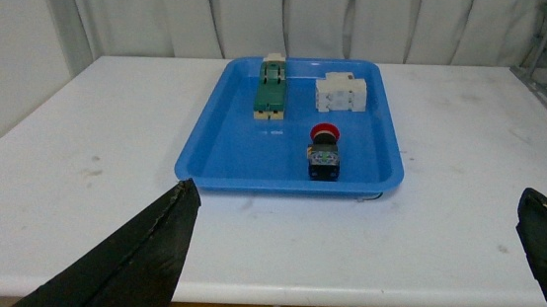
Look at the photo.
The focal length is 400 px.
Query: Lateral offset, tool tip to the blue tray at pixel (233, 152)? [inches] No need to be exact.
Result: It's 5 inches to the left.
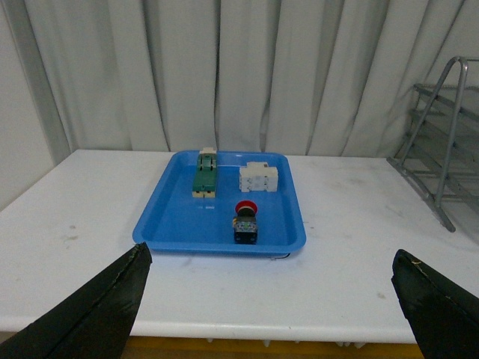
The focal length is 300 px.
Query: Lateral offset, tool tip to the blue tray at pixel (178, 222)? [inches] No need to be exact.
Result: It's 4 inches to the left.
